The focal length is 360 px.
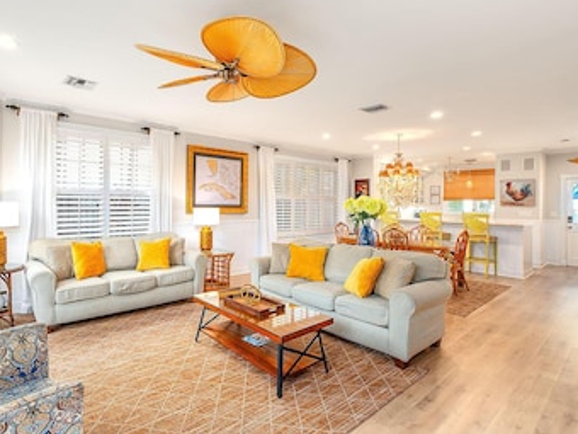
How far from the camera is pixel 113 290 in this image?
373 cm

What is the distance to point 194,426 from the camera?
2118mm

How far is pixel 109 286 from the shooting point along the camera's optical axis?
3.71 metres

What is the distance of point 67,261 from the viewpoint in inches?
149

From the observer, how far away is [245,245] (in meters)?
6.72

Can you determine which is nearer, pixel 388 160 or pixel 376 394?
pixel 376 394

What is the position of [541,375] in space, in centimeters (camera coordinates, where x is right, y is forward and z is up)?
(189, 314, -121)

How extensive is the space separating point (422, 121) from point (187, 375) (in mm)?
4517

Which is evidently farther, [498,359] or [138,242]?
[138,242]

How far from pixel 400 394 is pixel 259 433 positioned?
3.55ft

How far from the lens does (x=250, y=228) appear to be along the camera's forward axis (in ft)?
22.2

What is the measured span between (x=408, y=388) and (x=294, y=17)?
105 inches

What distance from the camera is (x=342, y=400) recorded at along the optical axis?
2.52 meters

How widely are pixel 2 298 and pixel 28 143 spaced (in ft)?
5.86

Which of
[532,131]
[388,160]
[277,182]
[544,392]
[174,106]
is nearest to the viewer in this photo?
[544,392]

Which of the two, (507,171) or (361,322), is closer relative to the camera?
(361,322)

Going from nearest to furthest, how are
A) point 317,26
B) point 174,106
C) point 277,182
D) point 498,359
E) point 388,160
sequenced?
point 317,26 < point 498,359 < point 174,106 < point 277,182 < point 388,160

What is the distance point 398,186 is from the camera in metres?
7.19

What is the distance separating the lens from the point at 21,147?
3.74 metres

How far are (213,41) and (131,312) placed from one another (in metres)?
3.37

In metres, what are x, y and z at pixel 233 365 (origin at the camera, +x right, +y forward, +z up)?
(-0.49, 2.92, -1.20)

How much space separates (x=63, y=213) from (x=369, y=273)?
375 cm

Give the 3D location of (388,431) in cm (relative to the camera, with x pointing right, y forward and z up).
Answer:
(54, 224, -124)
